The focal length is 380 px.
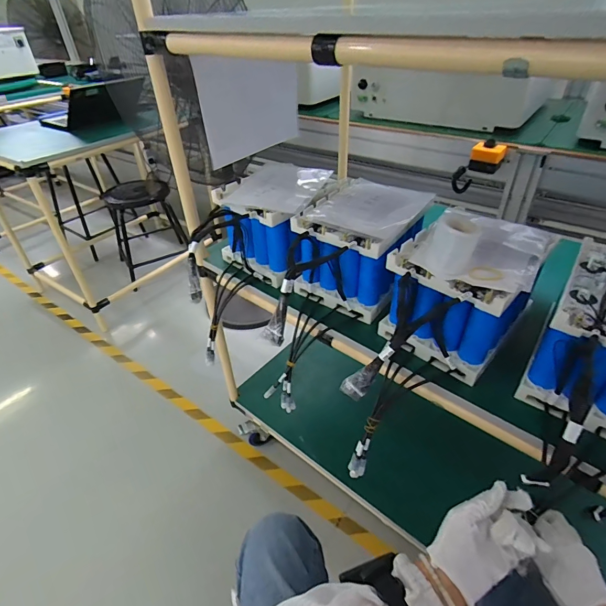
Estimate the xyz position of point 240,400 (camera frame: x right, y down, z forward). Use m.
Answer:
(-0.194, 0.305, 1.187)

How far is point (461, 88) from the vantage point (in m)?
1.025

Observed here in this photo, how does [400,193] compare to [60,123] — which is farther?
[60,123]

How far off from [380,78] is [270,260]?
31.85 inches

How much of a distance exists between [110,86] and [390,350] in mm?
1428

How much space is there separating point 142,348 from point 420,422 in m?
1.487

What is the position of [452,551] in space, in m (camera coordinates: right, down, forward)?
(0.154, 0.255, 0.388)

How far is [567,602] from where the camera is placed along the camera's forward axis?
0.411 meters

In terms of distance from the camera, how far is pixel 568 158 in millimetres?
1172

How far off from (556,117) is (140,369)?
1.655 m

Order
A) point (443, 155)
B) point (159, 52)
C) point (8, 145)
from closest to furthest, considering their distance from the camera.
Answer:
point (159, 52)
point (443, 155)
point (8, 145)

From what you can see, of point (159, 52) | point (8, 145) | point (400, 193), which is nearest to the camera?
point (159, 52)

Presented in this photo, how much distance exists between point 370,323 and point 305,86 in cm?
105.0

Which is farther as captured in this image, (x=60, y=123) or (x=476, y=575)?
(x=60, y=123)

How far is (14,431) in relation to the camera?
1.435 metres

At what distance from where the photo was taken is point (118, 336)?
6.164 feet

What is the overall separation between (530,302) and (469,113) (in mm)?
665

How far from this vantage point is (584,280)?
0.522m

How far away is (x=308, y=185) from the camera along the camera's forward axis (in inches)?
30.52

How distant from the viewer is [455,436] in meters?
0.895

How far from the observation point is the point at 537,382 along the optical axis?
53.2 centimetres

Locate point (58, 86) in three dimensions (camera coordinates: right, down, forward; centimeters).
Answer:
(-136.1, -120.7, 210.8)
